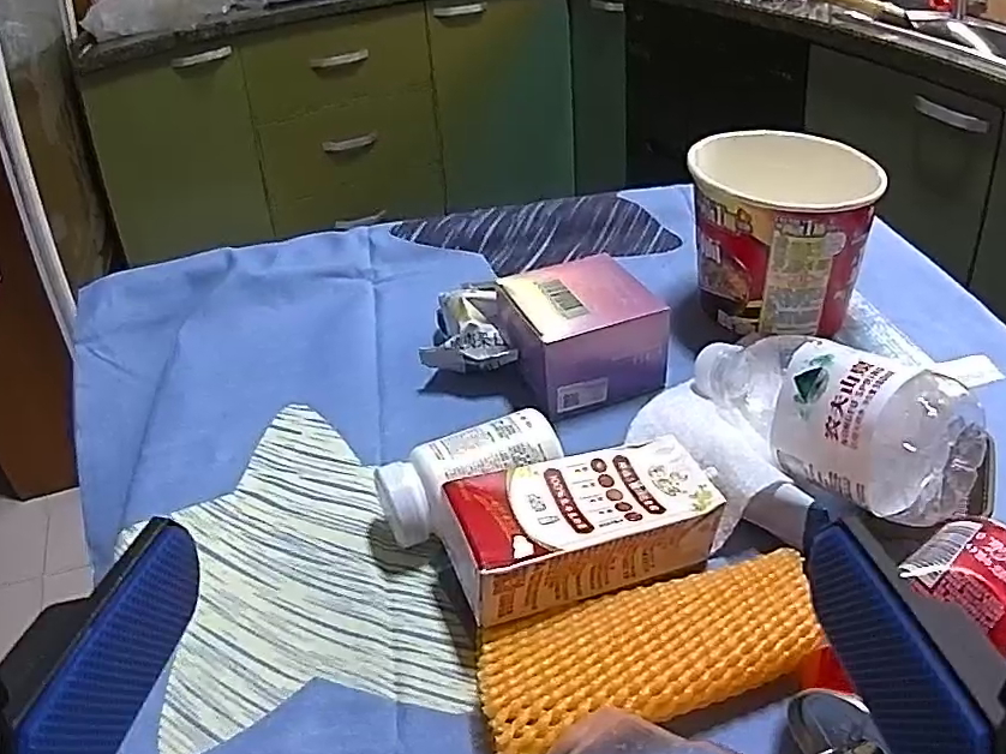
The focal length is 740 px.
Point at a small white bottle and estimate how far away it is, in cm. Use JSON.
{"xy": [524, 437], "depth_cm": 33.7}
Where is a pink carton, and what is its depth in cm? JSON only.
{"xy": [584, 323], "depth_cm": 39.8}
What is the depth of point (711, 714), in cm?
25.3
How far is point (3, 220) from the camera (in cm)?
105.8
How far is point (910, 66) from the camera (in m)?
0.931
